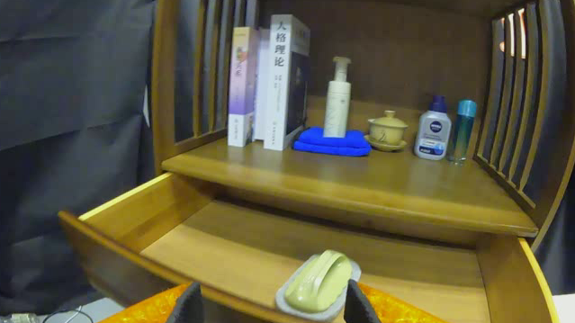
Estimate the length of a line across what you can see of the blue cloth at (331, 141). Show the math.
Actual size ≈ 12.5 cm
Edge pixels: (298, 138), (369, 145)
Size in pixels = √((369 - 298)² + (145 - 138)²) = 71 px
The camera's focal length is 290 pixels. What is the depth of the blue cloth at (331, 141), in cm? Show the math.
Distance from the camera = focal length · actual size / size in pixels = 290 · 12.5 / 71 = 51.1 cm
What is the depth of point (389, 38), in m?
0.554
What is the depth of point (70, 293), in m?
0.766
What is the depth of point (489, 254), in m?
0.331
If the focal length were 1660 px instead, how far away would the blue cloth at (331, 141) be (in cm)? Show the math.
Distance from the camera = focal length · actual size / size in pixels = 1660 · 12.5 / 71 = 292.3 cm
